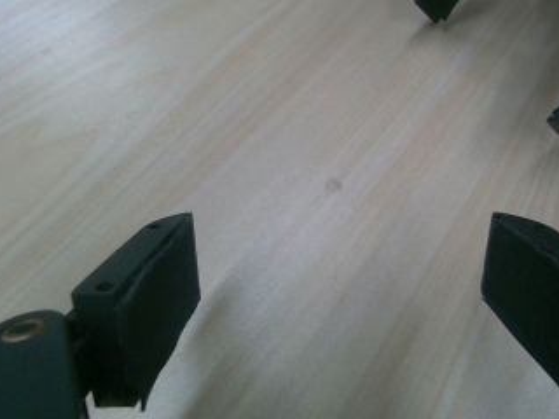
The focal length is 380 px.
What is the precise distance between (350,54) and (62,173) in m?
0.128

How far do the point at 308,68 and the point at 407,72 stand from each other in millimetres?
45

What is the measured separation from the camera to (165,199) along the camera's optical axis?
0.136 meters

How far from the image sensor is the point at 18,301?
12.1cm

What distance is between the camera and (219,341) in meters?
0.115

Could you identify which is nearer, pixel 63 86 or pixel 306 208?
pixel 306 208

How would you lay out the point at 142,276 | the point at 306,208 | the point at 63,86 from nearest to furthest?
the point at 142,276 < the point at 306,208 < the point at 63,86

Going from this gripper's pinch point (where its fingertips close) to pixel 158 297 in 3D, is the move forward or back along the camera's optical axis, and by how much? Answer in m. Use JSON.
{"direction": "back", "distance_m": 0.036}

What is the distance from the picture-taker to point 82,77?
0.534 feet

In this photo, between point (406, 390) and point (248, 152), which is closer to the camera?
point (406, 390)

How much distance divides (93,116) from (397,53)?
0.134m

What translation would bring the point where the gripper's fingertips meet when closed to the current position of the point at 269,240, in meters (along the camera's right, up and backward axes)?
(-0.020, -0.004, -0.018)

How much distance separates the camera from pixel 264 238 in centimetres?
13.0

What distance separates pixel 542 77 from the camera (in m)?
0.166

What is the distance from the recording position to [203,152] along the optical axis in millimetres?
146

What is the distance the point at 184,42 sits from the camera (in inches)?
6.80

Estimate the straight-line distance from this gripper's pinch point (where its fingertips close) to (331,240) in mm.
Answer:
18

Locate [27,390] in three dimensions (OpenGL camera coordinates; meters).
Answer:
(-0.033, -0.024, -0.052)

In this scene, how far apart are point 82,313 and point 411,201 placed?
0.362ft

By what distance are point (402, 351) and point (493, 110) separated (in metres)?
0.110

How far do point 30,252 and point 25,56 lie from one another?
0.094 meters

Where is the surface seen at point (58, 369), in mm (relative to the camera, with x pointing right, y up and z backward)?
(-31, -23, -55)

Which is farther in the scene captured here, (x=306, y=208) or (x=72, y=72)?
(x=72, y=72)

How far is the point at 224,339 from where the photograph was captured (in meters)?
0.115

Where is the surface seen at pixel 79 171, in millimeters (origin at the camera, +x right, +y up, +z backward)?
(-73, 14, -141)

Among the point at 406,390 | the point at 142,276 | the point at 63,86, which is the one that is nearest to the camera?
the point at 142,276

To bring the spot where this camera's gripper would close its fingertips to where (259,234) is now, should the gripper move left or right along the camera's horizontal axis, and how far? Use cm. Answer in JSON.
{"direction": "left", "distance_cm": 2.4}
